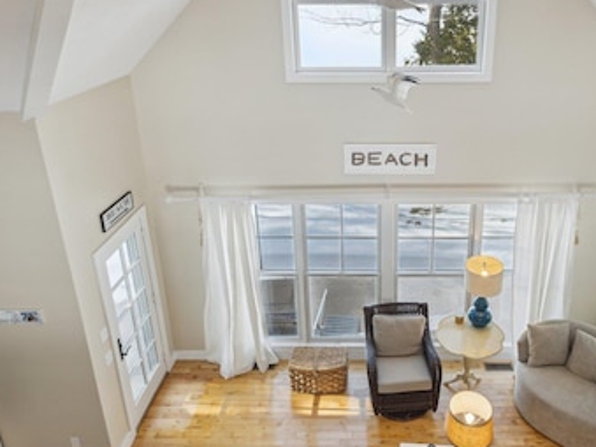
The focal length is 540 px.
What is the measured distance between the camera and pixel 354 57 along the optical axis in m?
5.17

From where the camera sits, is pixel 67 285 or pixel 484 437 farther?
pixel 67 285

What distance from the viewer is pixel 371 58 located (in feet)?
16.9

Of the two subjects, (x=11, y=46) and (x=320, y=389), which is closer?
(x=11, y=46)

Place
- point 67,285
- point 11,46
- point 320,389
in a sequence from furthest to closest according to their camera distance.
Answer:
point 320,389 > point 67,285 > point 11,46

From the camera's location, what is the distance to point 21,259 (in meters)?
4.52

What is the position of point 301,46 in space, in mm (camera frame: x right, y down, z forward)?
(49, -1730, 5144)

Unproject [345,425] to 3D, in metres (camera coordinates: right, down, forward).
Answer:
(0.51, 1.97, 5.51)

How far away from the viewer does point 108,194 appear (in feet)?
16.6

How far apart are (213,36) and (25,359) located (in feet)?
10.5

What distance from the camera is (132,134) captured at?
18.0 feet

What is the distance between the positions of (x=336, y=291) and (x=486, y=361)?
1893 millimetres

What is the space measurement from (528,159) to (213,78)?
3.23m

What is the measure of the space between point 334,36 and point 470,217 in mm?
2366

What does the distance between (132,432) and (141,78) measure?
11.1 ft

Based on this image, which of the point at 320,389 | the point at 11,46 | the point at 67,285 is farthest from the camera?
the point at 320,389

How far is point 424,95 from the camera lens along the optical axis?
5.03 meters

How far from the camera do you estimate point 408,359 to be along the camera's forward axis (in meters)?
5.58

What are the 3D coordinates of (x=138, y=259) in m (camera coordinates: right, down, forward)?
(-1.57, 0.34, 5.80)

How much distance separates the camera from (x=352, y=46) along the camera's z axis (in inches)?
202

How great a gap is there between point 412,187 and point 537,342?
6.55ft

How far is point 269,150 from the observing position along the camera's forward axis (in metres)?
5.51
